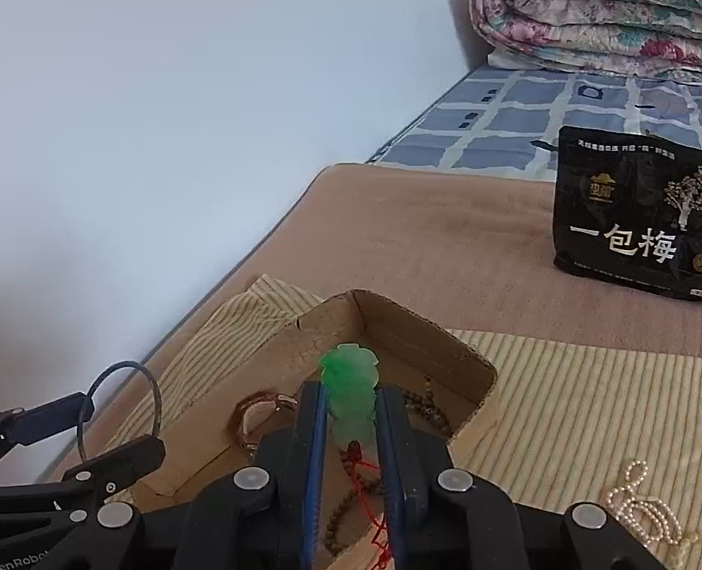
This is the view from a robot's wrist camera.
<question>The surface at column 351, row 27 closer than 40 cm to the lens? True or false?</question>
<answer>False.</answer>
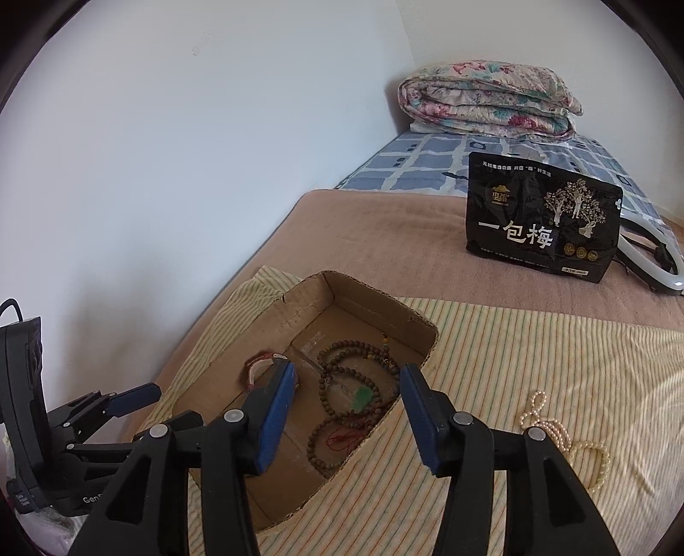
<question>The surface at column 210, row 109 closer than 22 cm to the lens? True or false?</question>
<answer>False.</answer>
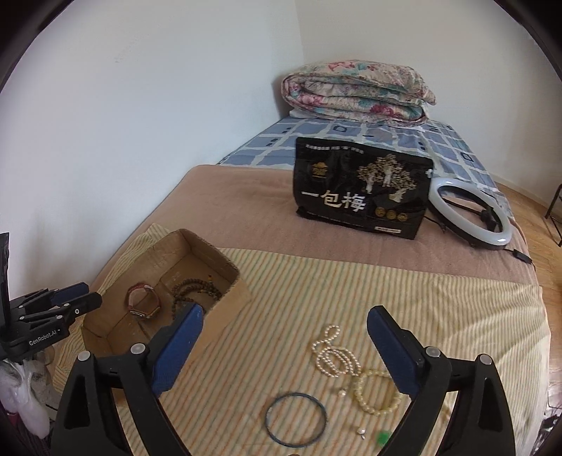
<question>The surface at column 428, row 208 closer than 18 cm to the lens? True or false?</question>
<answer>False.</answer>
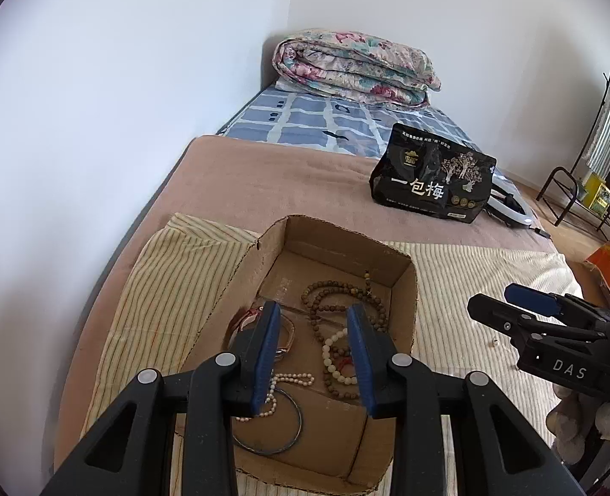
<question>The surface at column 423, row 317 closer than 20 cm to the lens? True or false?</question>
<answer>False.</answer>
